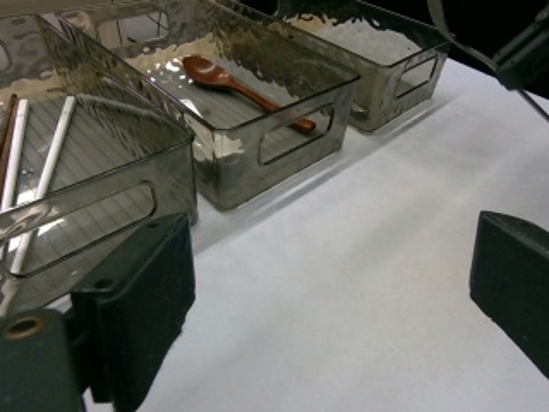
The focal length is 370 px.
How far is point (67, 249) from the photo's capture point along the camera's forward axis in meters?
0.261

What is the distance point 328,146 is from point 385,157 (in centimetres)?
6.3

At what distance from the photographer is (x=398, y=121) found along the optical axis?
1.370 feet

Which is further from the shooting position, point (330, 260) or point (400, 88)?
point (400, 88)

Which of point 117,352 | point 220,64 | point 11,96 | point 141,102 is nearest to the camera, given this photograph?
point 117,352

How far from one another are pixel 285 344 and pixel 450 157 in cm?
26.8

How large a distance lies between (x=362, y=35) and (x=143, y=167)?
40.5 centimetres

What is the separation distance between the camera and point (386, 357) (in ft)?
0.723

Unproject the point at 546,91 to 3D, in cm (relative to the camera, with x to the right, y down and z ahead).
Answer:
(45.6, -19.2, 58.6)

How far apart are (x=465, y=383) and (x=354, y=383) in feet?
0.223

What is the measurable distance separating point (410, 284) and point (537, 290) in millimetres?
197

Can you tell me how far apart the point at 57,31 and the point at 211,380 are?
33.4cm

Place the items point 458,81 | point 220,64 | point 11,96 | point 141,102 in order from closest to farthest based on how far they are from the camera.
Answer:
point 141,102, point 11,96, point 220,64, point 458,81

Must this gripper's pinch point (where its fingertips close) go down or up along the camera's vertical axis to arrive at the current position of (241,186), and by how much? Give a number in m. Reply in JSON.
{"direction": "up", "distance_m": 0.023}

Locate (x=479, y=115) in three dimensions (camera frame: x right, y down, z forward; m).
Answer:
(0.255, -0.112, 0.442)

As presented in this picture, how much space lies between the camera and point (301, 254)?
0.272 meters

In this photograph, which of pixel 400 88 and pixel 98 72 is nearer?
pixel 98 72

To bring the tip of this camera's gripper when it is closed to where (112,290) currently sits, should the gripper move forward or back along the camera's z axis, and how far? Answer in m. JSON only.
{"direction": "back", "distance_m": 0.047}

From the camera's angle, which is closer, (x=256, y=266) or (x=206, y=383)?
(x=206, y=383)

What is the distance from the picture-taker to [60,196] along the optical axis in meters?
0.194

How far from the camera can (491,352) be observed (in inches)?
8.87

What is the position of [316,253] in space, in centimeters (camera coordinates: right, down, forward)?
(3.2, 3.5, 27.5)

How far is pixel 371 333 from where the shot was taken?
23.1 cm

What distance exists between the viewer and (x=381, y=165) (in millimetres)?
356

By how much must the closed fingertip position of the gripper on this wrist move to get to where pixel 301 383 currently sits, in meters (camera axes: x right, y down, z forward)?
(-0.003, 0.092, 0.095)

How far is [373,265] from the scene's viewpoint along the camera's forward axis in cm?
26.9

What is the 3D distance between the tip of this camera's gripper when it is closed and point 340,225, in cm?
18.7
